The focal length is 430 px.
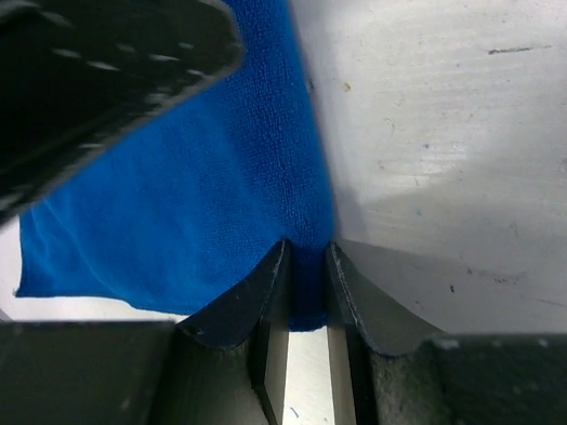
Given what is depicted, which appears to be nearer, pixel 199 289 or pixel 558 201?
pixel 558 201

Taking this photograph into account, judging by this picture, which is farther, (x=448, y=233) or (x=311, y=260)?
(x=311, y=260)

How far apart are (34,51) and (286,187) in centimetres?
9.3

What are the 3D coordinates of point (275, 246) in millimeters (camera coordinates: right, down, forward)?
(-2, 11, 140)

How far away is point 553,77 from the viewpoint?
9.1cm

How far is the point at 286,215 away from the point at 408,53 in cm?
6.7

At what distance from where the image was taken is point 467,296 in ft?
0.390

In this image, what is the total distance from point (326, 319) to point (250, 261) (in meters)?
0.038

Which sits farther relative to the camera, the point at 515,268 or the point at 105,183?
the point at 105,183

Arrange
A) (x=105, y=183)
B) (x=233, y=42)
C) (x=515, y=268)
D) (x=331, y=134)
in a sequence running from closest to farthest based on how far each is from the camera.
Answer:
1. (x=233, y=42)
2. (x=515, y=268)
3. (x=331, y=134)
4. (x=105, y=183)

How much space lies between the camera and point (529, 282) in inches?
4.16

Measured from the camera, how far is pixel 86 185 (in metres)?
0.240

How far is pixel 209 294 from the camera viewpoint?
0.191 metres

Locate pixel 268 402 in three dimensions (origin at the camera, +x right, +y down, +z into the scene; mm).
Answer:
(-2, 33, 74)

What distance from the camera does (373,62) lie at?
4.78 inches

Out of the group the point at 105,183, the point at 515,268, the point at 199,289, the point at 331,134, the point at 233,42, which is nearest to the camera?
the point at 233,42

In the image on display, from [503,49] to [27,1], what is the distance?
9.6 cm

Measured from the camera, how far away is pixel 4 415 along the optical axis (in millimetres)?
31

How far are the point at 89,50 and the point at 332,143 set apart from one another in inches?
3.36

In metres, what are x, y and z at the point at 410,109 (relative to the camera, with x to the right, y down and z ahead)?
(0.036, -0.029, 0.117)

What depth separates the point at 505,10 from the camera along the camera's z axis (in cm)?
9.4

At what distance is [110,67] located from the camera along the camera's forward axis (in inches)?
2.80
